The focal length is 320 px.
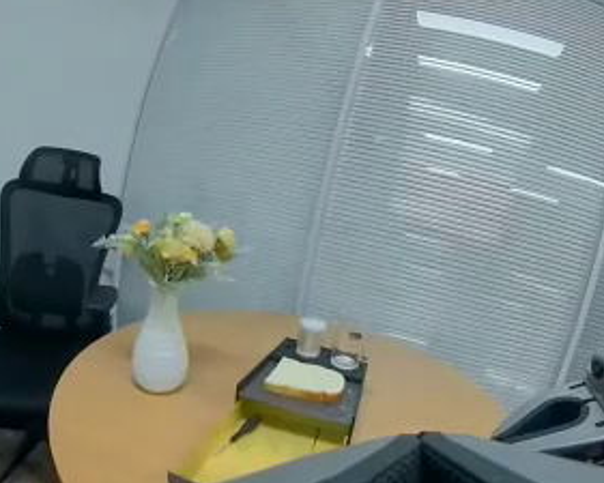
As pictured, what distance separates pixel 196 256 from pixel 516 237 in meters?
1.041

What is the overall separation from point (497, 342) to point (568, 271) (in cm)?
39.3

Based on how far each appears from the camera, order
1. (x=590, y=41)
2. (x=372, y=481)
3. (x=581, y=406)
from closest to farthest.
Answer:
(x=372, y=481)
(x=581, y=406)
(x=590, y=41)

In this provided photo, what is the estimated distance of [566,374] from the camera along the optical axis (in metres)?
0.906

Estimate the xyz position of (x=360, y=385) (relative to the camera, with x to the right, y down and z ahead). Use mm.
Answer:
(103, 283, 596)

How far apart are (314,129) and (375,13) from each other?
56.2cm

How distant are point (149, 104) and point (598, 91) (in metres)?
2.082

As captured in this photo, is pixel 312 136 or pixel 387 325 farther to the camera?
pixel 312 136

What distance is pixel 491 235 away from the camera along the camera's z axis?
1.042 metres

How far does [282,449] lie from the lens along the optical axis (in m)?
0.474

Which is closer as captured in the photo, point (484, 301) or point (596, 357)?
point (596, 357)

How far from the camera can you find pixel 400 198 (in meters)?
1.175

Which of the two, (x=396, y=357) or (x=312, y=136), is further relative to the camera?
(x=312, y=136)

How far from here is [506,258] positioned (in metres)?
1.019

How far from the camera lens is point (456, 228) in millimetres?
1093

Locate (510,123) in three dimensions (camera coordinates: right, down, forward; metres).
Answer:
(0.745, -0.467, 1.007)

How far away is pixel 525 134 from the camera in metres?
0.984

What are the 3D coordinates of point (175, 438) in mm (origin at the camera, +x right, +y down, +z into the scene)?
(-217, 302, 476)

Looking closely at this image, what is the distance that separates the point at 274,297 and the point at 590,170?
1.376m

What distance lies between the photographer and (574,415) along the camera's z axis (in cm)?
18.6

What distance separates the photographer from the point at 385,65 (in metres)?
1.195

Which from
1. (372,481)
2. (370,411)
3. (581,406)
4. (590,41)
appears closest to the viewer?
(372,481)

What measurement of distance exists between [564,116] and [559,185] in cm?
27.9
